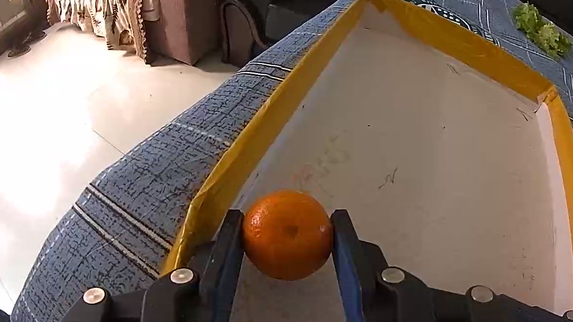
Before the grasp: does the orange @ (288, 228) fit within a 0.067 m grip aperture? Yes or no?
Yes
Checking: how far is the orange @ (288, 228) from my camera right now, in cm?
10.0
